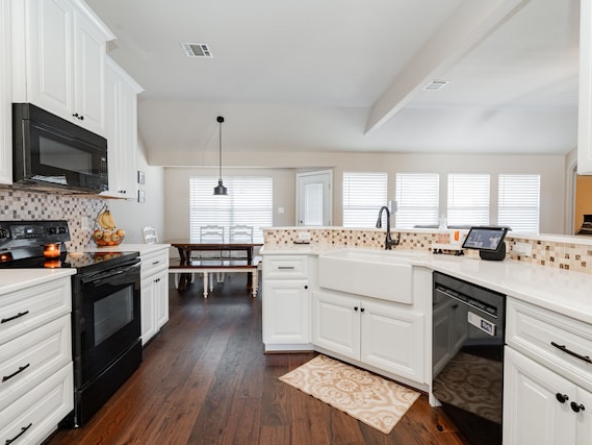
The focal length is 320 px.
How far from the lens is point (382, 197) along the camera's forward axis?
5.96 m

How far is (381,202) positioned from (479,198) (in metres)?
1.92

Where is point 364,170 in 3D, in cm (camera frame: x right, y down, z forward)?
(128, -97, 589)

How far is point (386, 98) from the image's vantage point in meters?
4.11

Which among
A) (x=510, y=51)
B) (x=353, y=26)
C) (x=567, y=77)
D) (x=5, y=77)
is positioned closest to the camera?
(x=5, y=77)

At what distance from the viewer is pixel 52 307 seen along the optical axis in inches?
59.4

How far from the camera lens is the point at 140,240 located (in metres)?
4.89

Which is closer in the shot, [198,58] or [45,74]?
[45,74]

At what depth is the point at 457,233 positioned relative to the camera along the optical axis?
235cm

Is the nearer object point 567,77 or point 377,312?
point 377,312

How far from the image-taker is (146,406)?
188 cm

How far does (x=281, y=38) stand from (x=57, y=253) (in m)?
2.43

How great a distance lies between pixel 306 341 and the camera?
8.35 feet

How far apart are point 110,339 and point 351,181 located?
4.73 m

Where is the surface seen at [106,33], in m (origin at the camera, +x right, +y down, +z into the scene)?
(-1.39, -1.39, 2.32)

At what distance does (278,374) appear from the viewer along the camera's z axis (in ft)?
7.40

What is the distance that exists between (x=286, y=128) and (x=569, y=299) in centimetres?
467

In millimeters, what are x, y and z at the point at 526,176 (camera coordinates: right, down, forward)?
(4414, -875, 6044)

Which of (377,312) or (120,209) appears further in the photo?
(120,209)

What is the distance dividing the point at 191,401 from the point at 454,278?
169 cm

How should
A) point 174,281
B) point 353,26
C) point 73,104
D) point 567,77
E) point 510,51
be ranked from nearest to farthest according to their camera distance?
1. point 73,104
2. point 353,26
3. point 510,51
4. point 567,77
5. point 174,281

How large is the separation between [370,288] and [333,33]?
2154mm

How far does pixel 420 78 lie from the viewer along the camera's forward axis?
299 cm
